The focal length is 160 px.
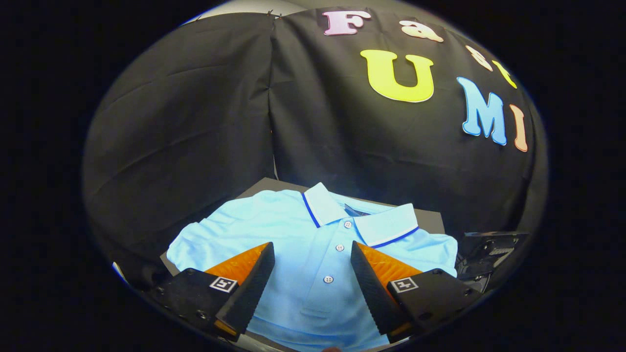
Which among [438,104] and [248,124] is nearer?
[438,104]

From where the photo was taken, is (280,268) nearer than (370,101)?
Yes

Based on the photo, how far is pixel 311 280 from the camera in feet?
0.412

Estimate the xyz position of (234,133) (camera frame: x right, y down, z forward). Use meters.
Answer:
(-0.357, -0.249, 0.602)

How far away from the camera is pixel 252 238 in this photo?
178 mm

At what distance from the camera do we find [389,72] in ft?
1.523

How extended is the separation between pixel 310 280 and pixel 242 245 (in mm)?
94

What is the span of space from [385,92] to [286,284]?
0.745 meters

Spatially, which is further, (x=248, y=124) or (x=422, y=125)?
(x=248, y=124)

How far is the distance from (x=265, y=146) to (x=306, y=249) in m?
0.704

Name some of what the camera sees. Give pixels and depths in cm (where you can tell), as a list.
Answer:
- light blue polo shirt (293,230): 18.9 cm
- dark desk (430,219): 23.2 cm
- dark tag (353,210)

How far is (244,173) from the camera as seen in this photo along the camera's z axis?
0.716 m

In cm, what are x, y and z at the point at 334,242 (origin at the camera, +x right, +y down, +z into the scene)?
(2.0, 7.7, 16.9)

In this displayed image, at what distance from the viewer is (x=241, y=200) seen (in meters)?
0.269

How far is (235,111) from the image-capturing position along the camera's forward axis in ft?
1.834

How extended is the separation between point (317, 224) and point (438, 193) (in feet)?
2.304

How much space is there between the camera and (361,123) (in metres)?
0.635

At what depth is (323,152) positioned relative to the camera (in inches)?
30.74
